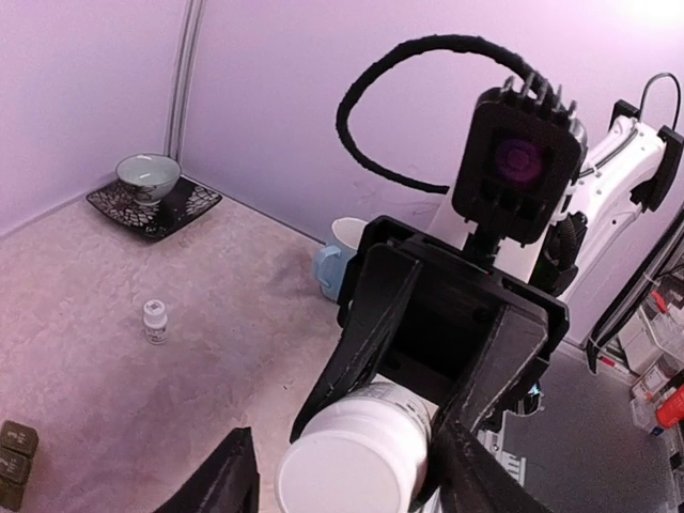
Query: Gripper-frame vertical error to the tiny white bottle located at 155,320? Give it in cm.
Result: 15.1 down
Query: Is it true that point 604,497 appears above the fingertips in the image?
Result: no
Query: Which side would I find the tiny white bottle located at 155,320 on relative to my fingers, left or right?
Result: left
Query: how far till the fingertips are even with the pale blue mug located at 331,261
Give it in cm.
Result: 39.6
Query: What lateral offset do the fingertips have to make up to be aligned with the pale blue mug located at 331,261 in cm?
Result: 1.5 left
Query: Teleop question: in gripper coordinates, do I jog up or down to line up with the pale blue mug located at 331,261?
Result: down
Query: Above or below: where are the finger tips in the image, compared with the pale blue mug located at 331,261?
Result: below
